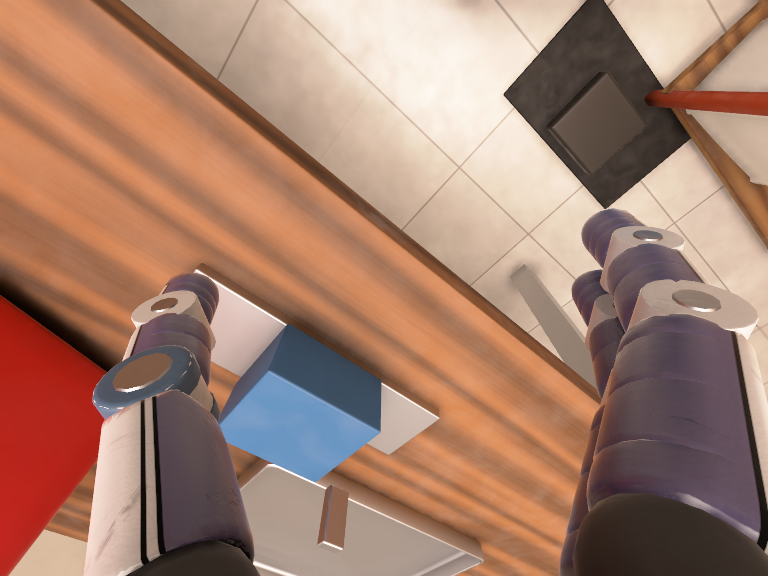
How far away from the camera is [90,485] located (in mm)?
430

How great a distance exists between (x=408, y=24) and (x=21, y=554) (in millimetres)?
999

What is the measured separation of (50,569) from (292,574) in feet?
5.544

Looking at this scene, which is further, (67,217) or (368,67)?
(368,67)

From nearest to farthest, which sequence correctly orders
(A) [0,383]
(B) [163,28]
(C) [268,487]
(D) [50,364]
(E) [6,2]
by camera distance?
(E) [6,2]
(A) [0,383]
(D) [50,364]
(C) [268,487]
(B) [163,28]

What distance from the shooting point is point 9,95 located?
0.214 m

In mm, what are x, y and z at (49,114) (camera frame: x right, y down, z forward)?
(-212, -110, 219)

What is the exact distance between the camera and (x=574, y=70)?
822mm

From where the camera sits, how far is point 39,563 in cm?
142.7

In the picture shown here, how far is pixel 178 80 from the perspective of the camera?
0.209 metres

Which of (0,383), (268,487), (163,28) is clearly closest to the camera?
(0,383)

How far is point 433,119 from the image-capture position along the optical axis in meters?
0.885

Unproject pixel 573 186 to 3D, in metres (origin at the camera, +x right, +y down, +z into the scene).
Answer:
(0.530, -0.284, 0.967)

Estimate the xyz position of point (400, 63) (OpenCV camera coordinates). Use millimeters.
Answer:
(39, -535, 824)

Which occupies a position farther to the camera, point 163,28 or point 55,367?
point 163,28

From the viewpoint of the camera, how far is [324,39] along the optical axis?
2.631ft

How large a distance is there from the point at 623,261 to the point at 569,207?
3.446 feet

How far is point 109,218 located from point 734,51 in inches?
45.25

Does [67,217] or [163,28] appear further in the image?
[163,28]

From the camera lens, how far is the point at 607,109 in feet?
2.714

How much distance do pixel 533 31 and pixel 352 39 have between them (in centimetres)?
41.5

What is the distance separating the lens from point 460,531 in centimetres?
47.9

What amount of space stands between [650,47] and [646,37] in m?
0.025
